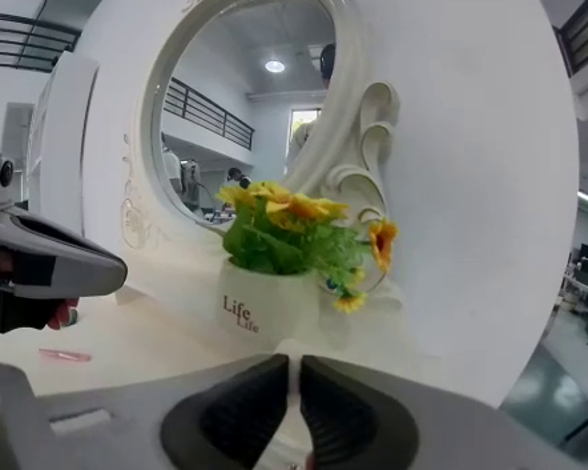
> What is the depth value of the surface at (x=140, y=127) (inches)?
15.7 in.
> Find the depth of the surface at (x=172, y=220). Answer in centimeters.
The camera is 38.7 cm from the surface at (x=172, y=220).
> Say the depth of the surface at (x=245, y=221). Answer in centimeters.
I'd estimate 17.8 cm.
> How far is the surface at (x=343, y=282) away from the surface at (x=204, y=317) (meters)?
My estimate is 0.178 m.
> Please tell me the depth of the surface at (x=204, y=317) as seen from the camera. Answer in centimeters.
It's about 23.0 cm away.
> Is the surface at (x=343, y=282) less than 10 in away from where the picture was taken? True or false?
true
